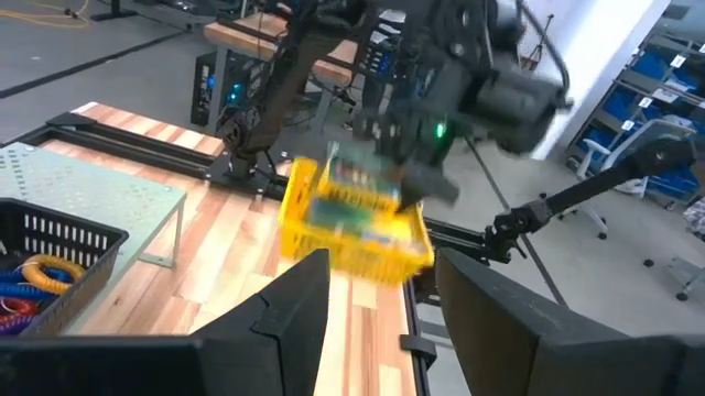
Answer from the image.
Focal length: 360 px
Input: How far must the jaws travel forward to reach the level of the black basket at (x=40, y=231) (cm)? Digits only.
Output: 19
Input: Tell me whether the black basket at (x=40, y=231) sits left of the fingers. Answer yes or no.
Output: yes
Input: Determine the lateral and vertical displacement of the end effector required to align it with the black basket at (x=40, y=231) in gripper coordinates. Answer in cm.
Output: left by 30, down by 8
